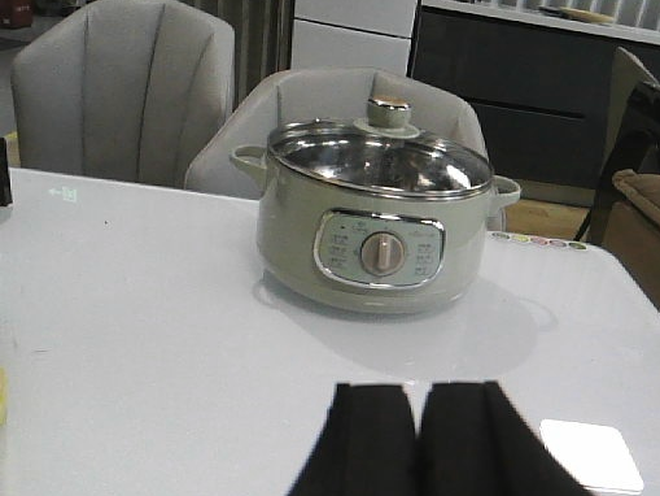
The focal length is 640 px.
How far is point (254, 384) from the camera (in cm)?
51.9
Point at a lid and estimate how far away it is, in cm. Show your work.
Location: (405, 161)
Opposite edges: (269, 145), (492, 173)
Size in the image = sqrt((492 - 269)^2 + (173 - 145)^2) = 225 px
Physical size ≈ 22.9 cm
Distance = focal length * physical size / size in the image = 640 * 22.9 / 225 = 65.1 cm
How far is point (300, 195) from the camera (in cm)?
58.9
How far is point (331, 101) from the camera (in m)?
1.017
